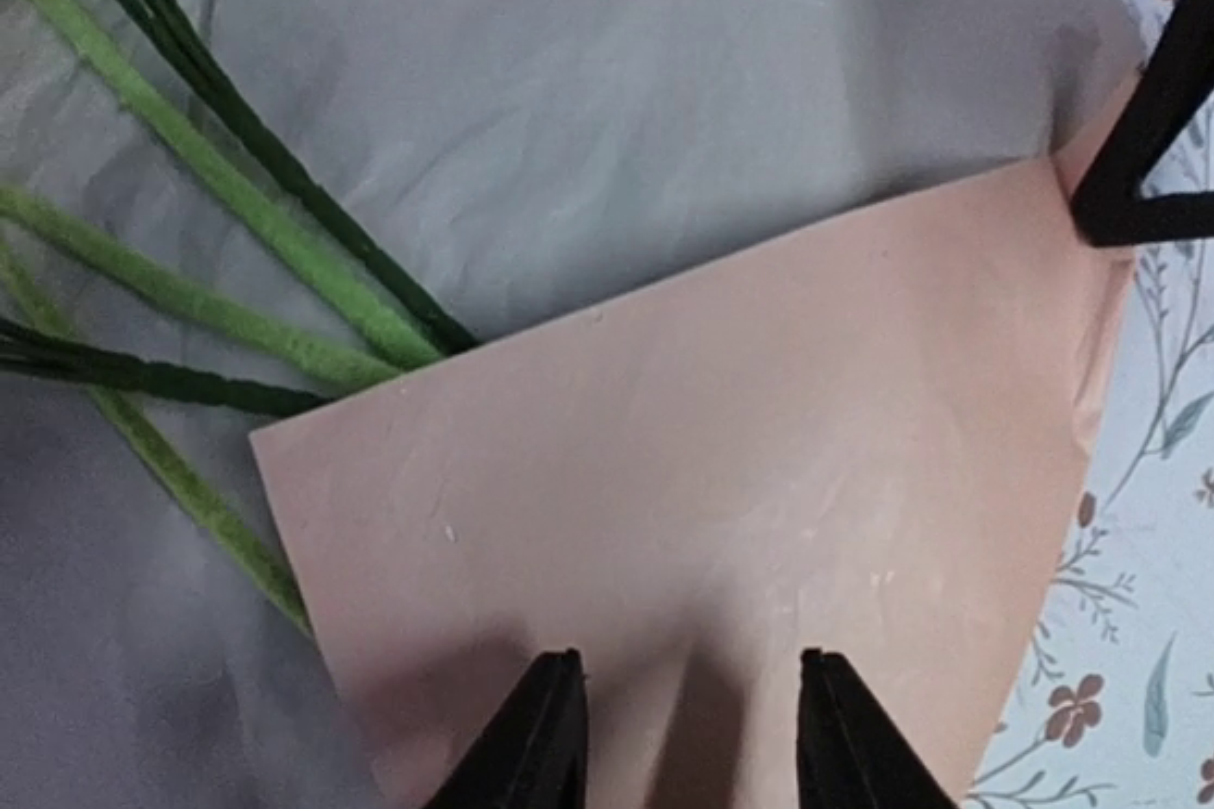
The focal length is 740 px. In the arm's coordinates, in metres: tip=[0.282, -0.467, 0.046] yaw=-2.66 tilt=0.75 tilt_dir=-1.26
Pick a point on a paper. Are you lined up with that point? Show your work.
Paper: at (719, 494)
Spot straight below the gripper: (664, 648)
Gap right in the picture ≈ 0.010 m
Gap up in the picture ≈ 0.028 m
Picture right, in the arm's axes = (cos(yaw), sin(yaw)) = (cos(-2.66), sin(-2.66)) = (-0.886, -0.463)
Picture up, in the arm's axes = (-sin(yaw), cos(yaw)) = (0.463, -0.886)
Move = gap right × picture right + gap up × picture up = 0.010 × (-0.886, -0.463) + 0.028 × (0.463, -0.886) = (0.004, -0.029) m
Goal = tip + move = (0.282, -0.467) + (0.004, -0.029) = (0.286, -0.496) m
Length of the move = √(0.004² + (-0.029)²) = 0.029 m
Lined up (within 0.02 m)? 0.029 ≥ 0.02, so no
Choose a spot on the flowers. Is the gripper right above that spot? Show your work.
Flowers: at (266, 205)
Spot straight below the gripper: (664, 648)
Gap right in the picture ≈ -0.087 m
Gap up in the picture ≈ 0.085 m
Picture right, in the arm's axes = (cos(yaw), sin(yaw)) = (cos(-2.66), sin(-2.66)) = (-0.886, -0.463)
Picture up, in the arm's axes = (-sin(yaw), cos(yaw)) = (0.463, -0.886)
Move = gap right × picture right + gap up × picture up = -0.087 × (-0.886, -0.463) + 0.085 × (0.463, -0.886) = (0.116, -0.035) m
Goal = tip + move = (0.282, -0.467) + (0.116, -0.035) = (0.398, -0.502) m
Length of the move = √(0.116² + (-0.035)²) = 0.121 m
Lined up (within 0.02 m)? 0.121 ≥ 0.02, so no
